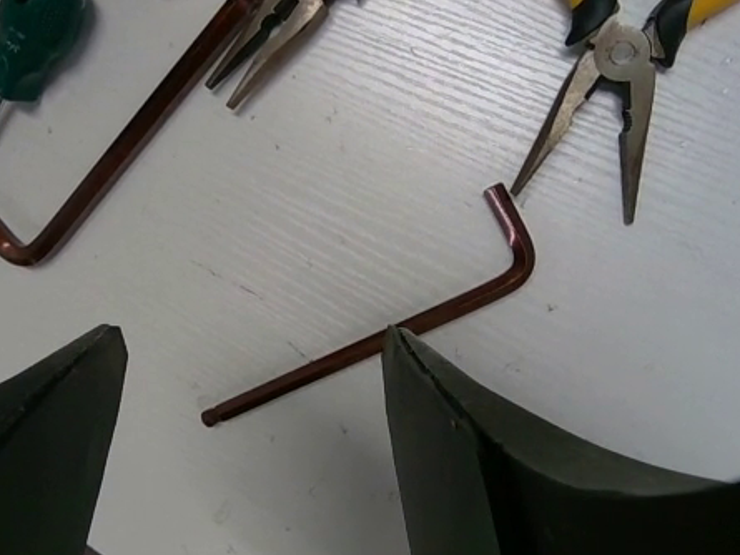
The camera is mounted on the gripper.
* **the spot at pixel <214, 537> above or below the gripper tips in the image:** Below.
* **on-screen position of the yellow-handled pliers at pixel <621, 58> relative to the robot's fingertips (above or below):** Above.
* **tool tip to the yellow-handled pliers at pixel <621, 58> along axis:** 12cm.
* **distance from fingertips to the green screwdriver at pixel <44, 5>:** 20cm.
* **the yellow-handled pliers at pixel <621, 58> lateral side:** Right.
